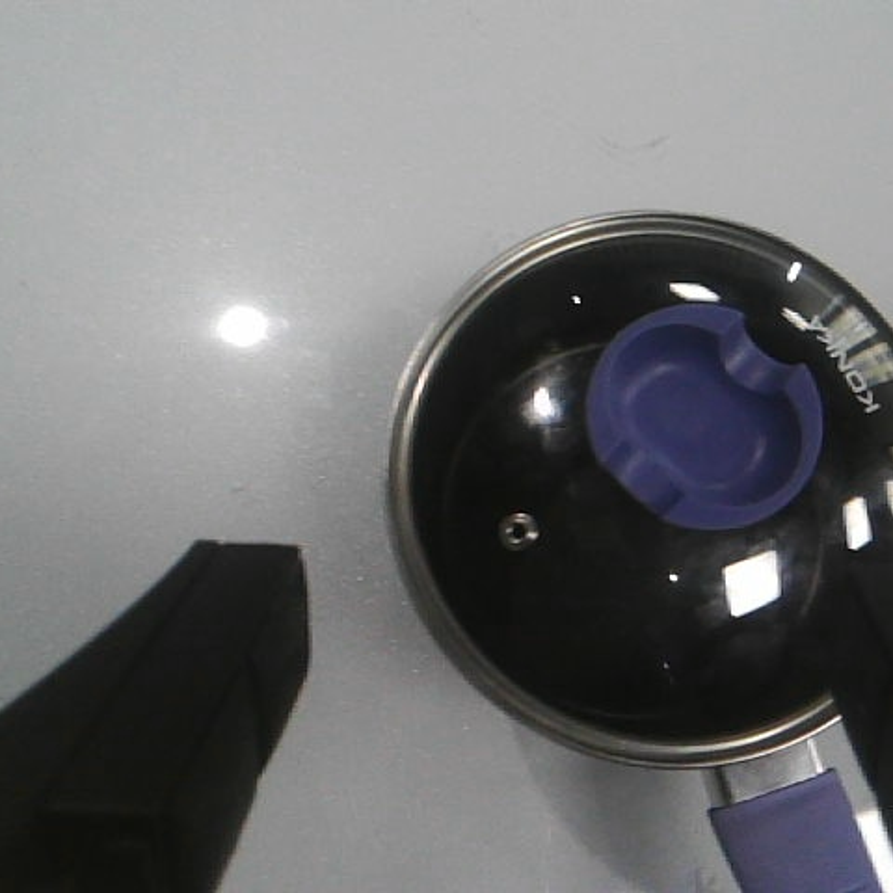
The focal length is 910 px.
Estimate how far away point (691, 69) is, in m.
0.44
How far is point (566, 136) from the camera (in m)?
0.42
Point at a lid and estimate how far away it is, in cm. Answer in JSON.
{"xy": [661, 417], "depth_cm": 23.7}
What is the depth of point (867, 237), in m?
0.42
